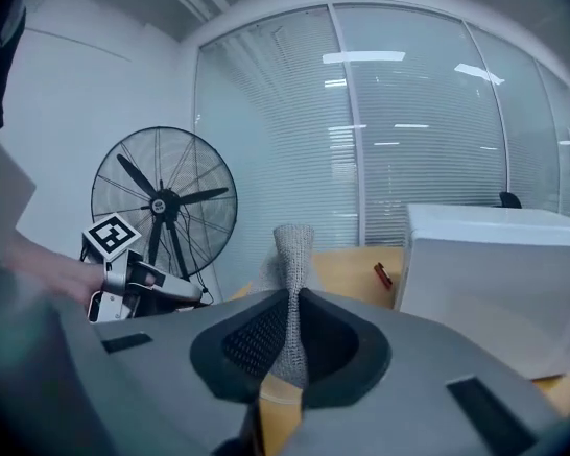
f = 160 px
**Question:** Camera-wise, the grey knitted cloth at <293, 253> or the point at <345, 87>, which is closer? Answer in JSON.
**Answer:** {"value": "grey knitted cloth at <293, 253>"}

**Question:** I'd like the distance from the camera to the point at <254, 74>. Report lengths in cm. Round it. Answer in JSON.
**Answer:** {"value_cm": 74}

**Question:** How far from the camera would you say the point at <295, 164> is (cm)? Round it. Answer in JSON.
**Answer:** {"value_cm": 83}

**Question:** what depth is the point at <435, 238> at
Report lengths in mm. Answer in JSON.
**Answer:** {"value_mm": 132}

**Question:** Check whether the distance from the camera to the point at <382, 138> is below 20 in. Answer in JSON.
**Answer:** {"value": false}

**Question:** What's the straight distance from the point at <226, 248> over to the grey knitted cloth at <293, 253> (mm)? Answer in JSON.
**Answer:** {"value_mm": 1099}

